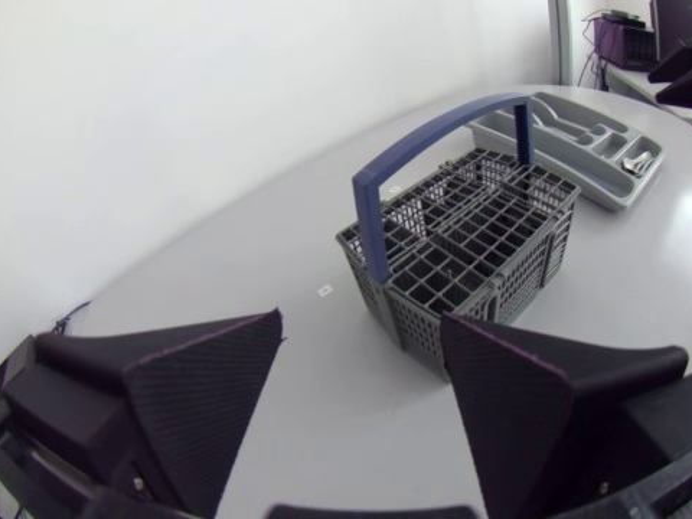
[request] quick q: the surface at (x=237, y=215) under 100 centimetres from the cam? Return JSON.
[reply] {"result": true}
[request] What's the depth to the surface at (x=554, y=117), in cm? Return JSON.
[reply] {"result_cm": 55.7}
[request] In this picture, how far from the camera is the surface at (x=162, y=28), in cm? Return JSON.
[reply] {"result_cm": 43.0}
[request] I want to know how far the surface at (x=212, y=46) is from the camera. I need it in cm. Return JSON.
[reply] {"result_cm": 50.5}
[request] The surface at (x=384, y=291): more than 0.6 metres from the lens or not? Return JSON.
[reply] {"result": false}
